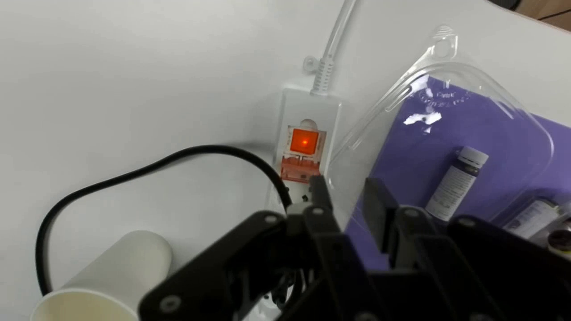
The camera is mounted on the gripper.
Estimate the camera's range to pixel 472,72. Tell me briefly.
Depth: 11.4 inches.
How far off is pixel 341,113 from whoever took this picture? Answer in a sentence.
It's 11.9 inches away.
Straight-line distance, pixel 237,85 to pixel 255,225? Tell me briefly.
About 8.1 inches, straight-line.
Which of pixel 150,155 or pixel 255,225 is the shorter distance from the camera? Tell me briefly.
Pixel 255,225, I think.
